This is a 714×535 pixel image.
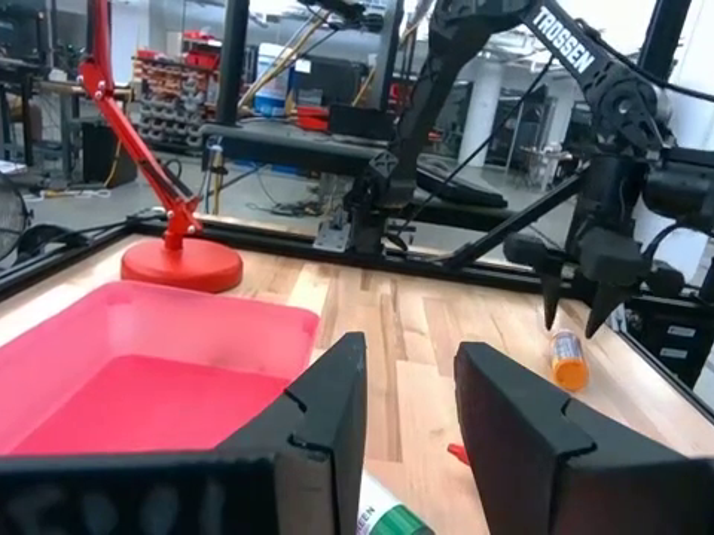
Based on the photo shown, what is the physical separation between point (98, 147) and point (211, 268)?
9.146 feet

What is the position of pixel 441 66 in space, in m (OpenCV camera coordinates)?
(0.100, -0.240, 0.571)

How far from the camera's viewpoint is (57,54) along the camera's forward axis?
2.458 meters

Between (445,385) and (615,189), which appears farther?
(615,189)

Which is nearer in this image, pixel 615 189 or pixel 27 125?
pixel 615 189

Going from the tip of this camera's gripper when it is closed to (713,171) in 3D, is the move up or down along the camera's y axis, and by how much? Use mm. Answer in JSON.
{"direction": "up", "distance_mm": 107}

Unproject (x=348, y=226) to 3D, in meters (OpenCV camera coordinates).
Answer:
(-0.011, -0.056, 0.671)

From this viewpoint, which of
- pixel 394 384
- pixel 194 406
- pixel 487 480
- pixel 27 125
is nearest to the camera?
pixel 487 480

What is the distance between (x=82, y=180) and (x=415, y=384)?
9.983 feet

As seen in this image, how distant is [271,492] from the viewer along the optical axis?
3.5 centimetres

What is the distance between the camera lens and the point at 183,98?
2.813 m

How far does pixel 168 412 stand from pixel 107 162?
9.680 ft

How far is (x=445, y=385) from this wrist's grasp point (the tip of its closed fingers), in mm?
276

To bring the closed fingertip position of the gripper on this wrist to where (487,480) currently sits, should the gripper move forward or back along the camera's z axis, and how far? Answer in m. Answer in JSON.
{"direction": "back", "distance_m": 0.025}

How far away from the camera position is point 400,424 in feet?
1.058

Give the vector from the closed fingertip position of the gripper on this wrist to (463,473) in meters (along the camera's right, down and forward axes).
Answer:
(0.051, 0.106, 0.182)

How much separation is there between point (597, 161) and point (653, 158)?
0.049 meters

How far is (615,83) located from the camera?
1.504ft

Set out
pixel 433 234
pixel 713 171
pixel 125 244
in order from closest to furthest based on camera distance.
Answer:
pixel 713 171, pixel 125 244, pixel 433 234

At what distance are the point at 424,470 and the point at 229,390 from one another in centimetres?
14.1

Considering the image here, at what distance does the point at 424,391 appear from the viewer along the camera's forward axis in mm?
358

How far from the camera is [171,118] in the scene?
284.6 cm

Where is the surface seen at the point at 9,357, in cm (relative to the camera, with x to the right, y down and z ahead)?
(-21.2, 5.5, 29.8)

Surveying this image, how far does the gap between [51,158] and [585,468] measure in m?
3.319

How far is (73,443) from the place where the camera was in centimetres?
27.5

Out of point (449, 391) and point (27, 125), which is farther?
point (27, 125)

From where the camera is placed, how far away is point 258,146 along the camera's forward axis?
0.757m
